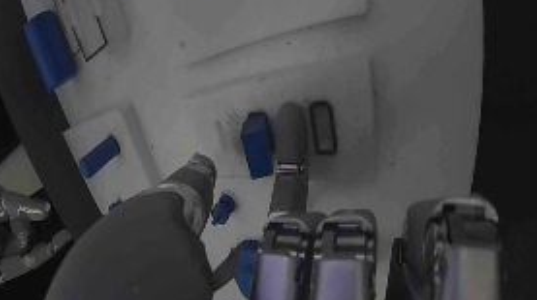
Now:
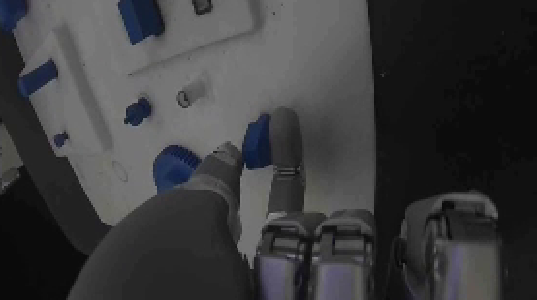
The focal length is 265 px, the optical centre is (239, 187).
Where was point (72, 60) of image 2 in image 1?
[139, 143]
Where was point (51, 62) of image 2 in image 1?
[112, 139]
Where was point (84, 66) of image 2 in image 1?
[152, 148]
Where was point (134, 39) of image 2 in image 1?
[249, 169]
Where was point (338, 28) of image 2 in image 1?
[442, 186]
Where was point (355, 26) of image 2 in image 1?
[456, 188]
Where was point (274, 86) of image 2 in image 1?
[375, 218]
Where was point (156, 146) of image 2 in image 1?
[233, 236]
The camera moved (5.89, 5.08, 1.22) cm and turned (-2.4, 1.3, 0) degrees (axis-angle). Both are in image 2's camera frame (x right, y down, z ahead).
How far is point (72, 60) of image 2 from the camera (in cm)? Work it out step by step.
In image 1: (139, 143)
Lens distortion: too large to triangulate
Depth ≈ 19.7 cm
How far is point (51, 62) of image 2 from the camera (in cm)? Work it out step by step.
In image 1: (112, 139)
Lens distortion: too large to triangulate
Depth ≈ 20.0 cm
